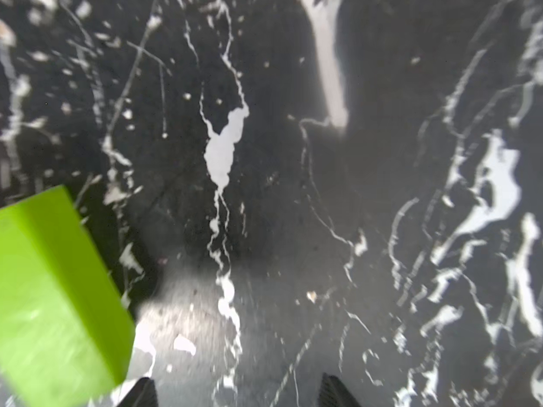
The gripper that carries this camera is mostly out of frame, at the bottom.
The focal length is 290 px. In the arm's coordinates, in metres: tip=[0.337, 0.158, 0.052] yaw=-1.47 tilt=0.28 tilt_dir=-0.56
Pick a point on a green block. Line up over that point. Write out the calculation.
Green block: pixel (17, 270)
Where the gripper would land: (239, 326)
Error right in the image ≈ -0.066 m
Error up in the image ≈ 0.043 m
Image right, in the arm's axes = (cos(yaw), sin(yaw)) = (cos(-1.47), sin(-1.47)) = (0.101, -0.995)
Image up, in the arm's axes = (-sin(yaw), cos(yaw)) = (0.995, 0.101)
Move = error right * image right + error up * image up = -0.066 * (0.101, -0.995) + 0.043 * (0.995, 0.101) = (0.036, 0.070) m
Goal = tip + move = (0.337, 0.158) + (0.036, 0.070) = (0.373, 0.228) m
Length of the move = sqrt(0.036^2 + 0.070^2) = 0.079 m
Lined up before the move (within 0.02 m)? 0.079 >= 0.02, so no
